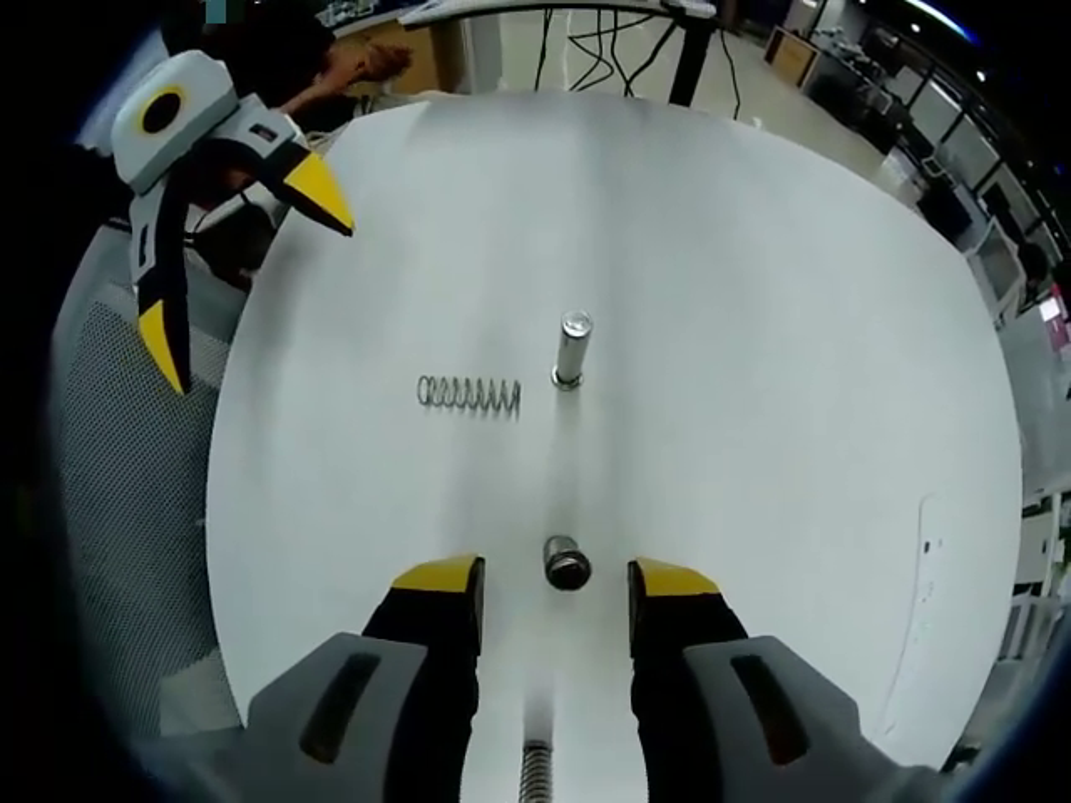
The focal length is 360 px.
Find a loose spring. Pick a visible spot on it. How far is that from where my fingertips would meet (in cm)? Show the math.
Where the fingertips would meet: at (559, 571), depth ≈ 12.5 cm
Loose spring: at (469, 392), depth ≈ 18.4 cm
Forward = object depth - fingertip depth = 18.4 - 12.5 = 5.9 cm
Right of the fingertips ≈ -4.6 cm
Down from the fingertips ≈ -7.1 cm
Distance = sqrt(forward^2 + right^2 + down^2) = sqrt(5.9^2 + (-4.6)^2 + (-7.1)^2) = 10.3 cm
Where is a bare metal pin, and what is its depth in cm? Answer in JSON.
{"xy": [571, 347], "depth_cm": 13.9}
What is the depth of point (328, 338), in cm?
19.3
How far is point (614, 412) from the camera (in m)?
0.183
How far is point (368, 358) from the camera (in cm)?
18.9
